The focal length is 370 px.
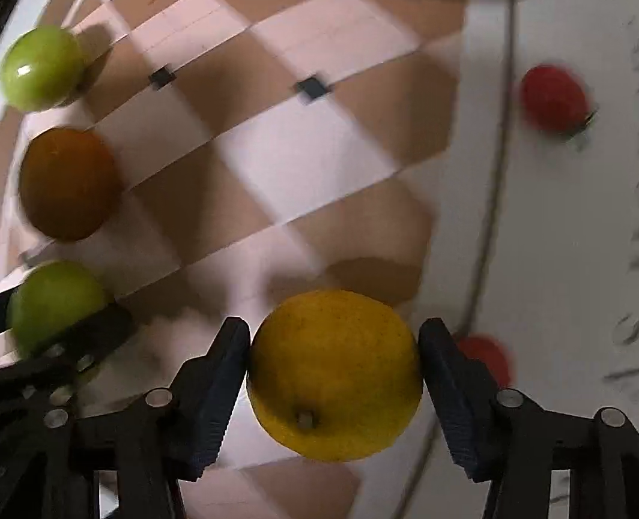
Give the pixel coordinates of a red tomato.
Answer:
(483, 356)

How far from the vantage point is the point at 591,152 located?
0.402ft

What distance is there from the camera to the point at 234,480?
0.508ft

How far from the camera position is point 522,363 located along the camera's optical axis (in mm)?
131

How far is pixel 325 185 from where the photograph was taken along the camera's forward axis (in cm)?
14.5

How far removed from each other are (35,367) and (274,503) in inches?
4.86

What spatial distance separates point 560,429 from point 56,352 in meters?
0.150

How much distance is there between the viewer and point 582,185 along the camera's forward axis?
12.4 cm

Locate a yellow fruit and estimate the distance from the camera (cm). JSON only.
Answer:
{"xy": [335, 374], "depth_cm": 8.9}

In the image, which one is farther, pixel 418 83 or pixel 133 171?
pixel 133 171

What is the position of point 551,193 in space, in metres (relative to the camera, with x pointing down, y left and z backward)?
(-0.025, -0.094, -0.127)

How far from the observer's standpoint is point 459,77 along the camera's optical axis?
0.438ft

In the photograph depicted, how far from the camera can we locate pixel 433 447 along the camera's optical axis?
0.138 m

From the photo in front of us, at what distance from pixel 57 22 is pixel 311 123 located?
0.229 m

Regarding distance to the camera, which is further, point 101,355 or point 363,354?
point 101,355

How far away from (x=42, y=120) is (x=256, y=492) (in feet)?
0.825

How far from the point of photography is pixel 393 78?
0.139 m

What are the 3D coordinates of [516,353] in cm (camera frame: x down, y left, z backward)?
(3.9, -7.9, -13.1)

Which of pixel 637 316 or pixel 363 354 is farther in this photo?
pixel 637 316
